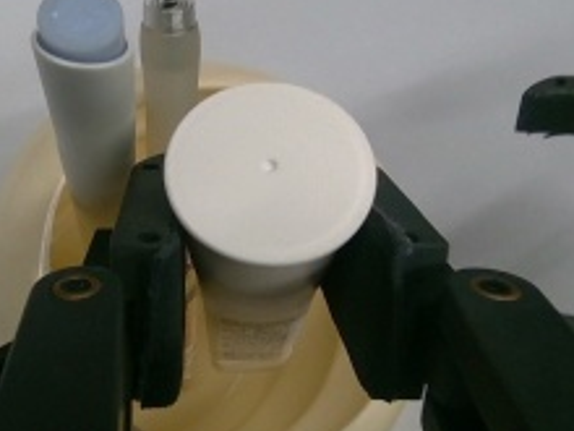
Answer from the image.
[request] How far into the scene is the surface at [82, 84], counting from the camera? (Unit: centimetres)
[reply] Roughly 7 centimetres from the viewpoint.
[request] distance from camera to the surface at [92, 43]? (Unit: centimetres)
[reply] It's about 6 centimetres away.
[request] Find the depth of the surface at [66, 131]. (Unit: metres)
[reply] The surface at [66, 131] sits about 0.08 metres away.
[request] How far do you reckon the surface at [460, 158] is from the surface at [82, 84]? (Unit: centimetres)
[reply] I get 25 centimetres.
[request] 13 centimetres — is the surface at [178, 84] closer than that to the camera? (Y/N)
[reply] Y
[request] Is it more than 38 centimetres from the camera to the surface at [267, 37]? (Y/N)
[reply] N
